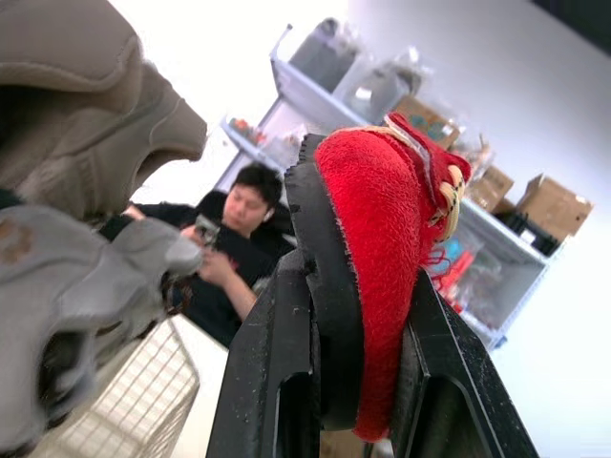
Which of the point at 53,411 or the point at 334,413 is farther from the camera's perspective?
the point at 53,411

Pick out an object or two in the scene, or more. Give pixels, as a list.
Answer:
- person (234,243)

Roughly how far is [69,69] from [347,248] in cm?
10.8

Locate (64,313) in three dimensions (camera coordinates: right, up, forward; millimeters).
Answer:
(-83, -30, 128)

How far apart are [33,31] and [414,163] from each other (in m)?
0.117

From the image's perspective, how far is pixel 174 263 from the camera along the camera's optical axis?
25.8cm

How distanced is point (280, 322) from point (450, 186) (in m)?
0.054

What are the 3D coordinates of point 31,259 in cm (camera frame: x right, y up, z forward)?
(-9.5, -1.2, 12.9)

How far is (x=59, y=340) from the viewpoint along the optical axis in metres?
0.144

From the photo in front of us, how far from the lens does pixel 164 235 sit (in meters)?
0.266

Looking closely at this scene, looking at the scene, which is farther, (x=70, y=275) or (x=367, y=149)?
(x=70, y=275)

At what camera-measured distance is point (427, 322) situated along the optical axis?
0.210 ft

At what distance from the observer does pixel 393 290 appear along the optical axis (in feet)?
0.211

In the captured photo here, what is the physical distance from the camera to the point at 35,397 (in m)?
0.125

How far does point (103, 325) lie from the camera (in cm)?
14.0

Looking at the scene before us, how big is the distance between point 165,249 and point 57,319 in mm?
132

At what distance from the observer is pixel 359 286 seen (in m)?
0.064

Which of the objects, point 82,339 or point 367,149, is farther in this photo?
point 82,339
